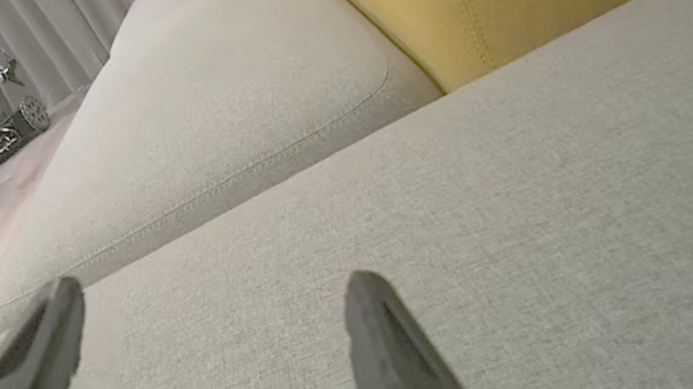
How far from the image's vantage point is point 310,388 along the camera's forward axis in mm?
274

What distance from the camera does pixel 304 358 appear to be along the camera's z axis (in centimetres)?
29.0

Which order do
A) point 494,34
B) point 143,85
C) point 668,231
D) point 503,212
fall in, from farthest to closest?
1. point 143,85
2. point 494,34
3. point 503,212
4. point 668,231

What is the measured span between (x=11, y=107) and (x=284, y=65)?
3007mm

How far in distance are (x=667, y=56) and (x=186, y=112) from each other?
0.519 meters

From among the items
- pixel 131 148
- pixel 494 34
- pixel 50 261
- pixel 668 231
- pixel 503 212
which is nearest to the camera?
pixel 668 231

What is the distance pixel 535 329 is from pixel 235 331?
5.72 inches

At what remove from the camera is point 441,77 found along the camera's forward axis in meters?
0.672

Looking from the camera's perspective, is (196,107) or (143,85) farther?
(143,85)

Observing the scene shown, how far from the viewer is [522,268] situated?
0.934ft

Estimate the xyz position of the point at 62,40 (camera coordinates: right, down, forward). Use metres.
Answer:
(-1.632, -0.909, 3.600)

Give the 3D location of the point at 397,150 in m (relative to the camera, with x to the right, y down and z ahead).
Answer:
(0.030, -0.027, 0.426)

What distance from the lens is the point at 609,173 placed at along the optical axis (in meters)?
0.313

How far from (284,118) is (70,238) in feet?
0.880

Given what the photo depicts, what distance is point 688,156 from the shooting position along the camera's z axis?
11.88 inches

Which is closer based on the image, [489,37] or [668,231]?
[668,231]

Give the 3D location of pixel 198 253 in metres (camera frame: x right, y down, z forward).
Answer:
(-0.100, 0.040, 0.433)

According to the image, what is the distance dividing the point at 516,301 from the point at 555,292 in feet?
0.046

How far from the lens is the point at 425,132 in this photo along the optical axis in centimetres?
43.3

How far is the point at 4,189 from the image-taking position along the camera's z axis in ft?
8.684

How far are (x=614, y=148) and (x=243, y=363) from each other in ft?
0.645

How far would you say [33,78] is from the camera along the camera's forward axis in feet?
11.935
